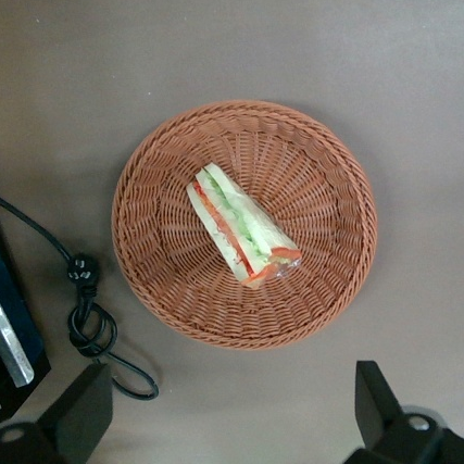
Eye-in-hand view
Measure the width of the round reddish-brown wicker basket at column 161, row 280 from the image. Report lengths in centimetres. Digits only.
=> 30.3
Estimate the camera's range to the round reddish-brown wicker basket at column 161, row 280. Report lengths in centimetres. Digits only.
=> 51.1
